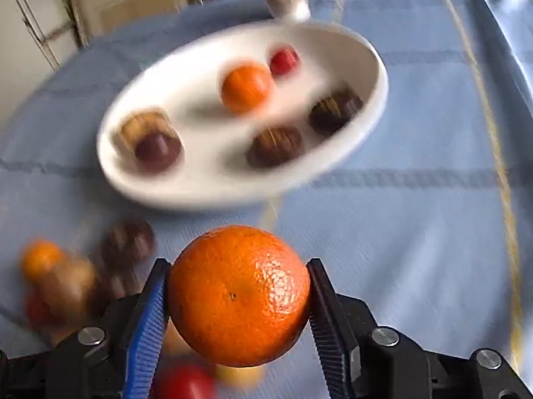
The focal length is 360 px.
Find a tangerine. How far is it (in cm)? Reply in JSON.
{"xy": [238, 286], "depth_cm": 9.7}
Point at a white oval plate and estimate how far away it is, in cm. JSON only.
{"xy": [213, 175], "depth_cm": 27.1}
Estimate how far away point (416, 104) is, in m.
0.267
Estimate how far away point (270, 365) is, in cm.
16.7
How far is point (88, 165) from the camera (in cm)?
35.5
